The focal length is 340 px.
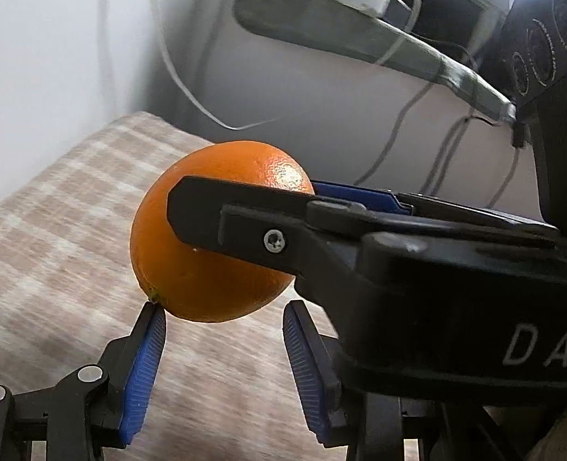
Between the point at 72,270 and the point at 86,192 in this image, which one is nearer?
the point at 72,270

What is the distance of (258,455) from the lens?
13.3 centimetres

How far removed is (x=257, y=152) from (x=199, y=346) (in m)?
0.112

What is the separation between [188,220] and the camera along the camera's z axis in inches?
3.23

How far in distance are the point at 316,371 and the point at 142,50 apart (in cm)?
35.4

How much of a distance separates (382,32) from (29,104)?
40.3 centimetres

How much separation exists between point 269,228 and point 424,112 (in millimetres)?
442

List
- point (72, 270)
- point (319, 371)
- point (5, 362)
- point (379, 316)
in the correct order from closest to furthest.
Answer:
point (379, 316)
point (319, 371)
point (5, 362)
point (72, 270)

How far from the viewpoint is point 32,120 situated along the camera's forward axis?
18.1 cm

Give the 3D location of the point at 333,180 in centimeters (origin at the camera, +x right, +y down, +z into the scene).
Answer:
(7.6, -7.5, 50.1)

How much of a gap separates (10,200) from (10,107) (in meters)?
0.069

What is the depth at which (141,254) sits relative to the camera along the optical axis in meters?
0.096

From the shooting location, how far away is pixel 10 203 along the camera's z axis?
0.178 metres

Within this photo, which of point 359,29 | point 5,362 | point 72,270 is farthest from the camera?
point 359,29

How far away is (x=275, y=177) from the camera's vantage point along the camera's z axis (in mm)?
104

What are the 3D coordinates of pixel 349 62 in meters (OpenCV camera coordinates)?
(0.095, -0.219, 0.401)

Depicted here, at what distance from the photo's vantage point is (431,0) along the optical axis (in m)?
0.887

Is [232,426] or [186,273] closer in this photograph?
[186,273]

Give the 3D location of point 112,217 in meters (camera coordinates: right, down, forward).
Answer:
(-0.118, -0.009, 0.211)

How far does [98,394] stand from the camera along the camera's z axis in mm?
63

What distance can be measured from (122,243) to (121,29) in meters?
0.204

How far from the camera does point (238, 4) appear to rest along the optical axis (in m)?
0.364

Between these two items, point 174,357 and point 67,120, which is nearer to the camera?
point 174,357
